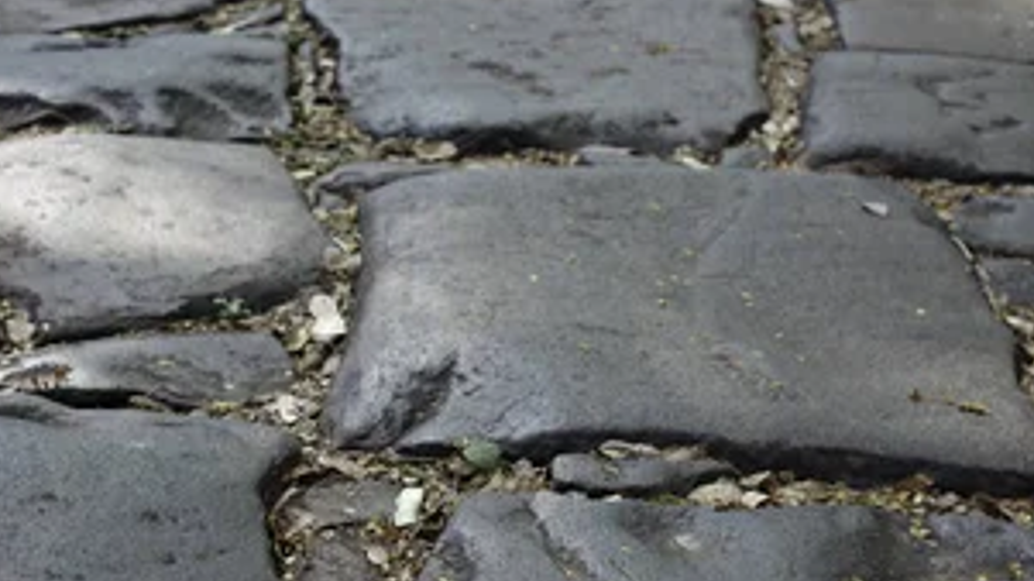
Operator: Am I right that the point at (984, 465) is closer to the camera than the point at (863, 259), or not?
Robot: Yep
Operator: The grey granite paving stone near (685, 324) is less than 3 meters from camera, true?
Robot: Yep
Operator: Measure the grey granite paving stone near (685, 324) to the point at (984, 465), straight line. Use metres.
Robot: 0.21
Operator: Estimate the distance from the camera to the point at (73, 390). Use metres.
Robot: 1.43
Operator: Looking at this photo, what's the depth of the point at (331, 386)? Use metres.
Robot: 1.46
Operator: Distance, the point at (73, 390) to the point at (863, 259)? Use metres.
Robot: 0.52
